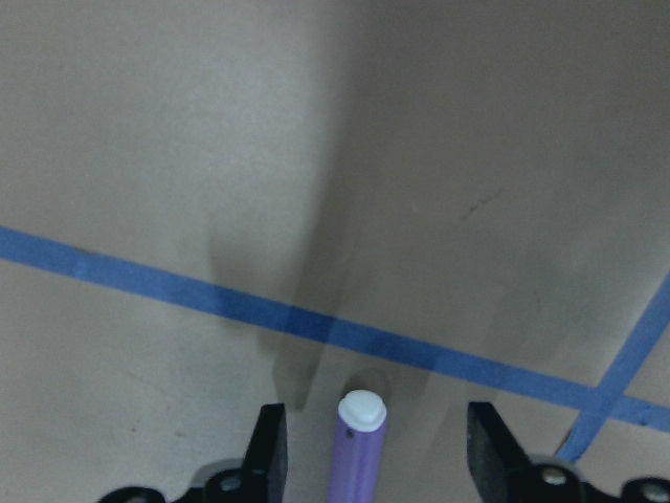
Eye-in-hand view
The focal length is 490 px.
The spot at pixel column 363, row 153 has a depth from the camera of 0.129 meters.
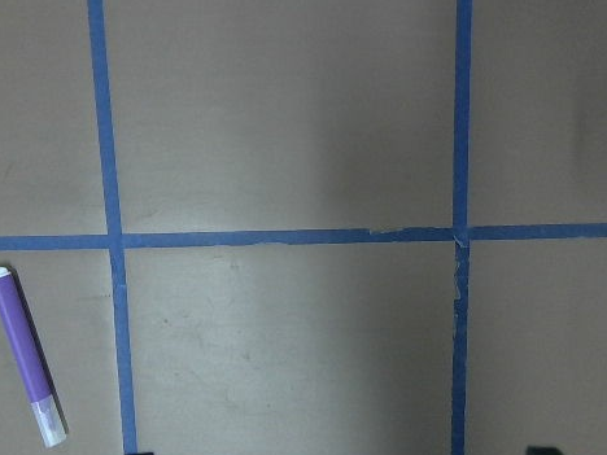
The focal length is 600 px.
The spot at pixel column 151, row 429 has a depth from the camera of 0.437 meters.
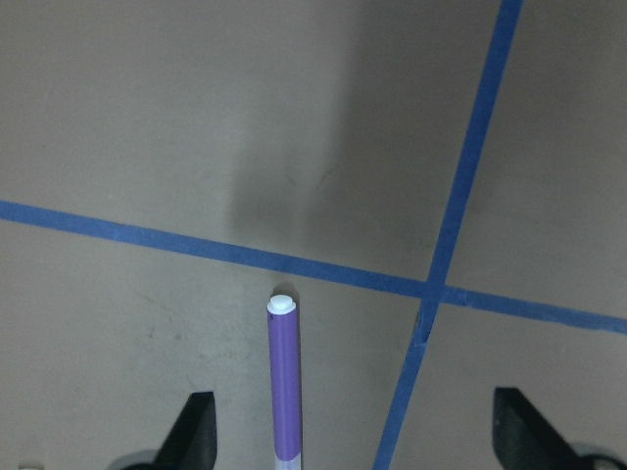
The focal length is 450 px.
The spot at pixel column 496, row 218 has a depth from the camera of 0.238 meters.
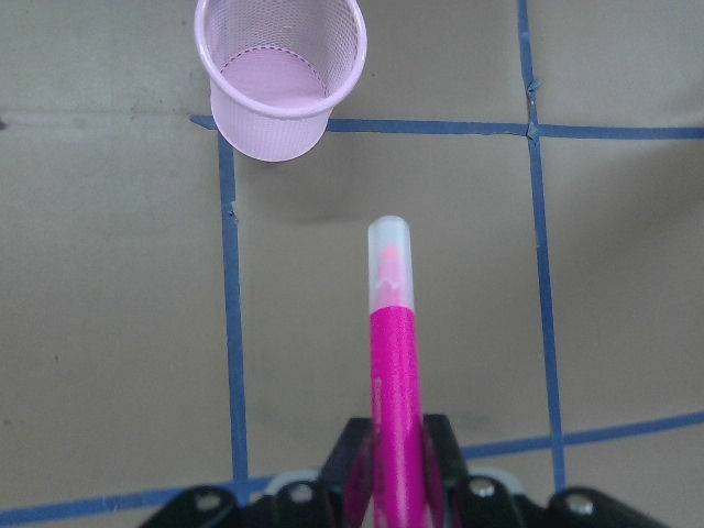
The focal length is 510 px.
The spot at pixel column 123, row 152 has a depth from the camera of 0.339 meters.
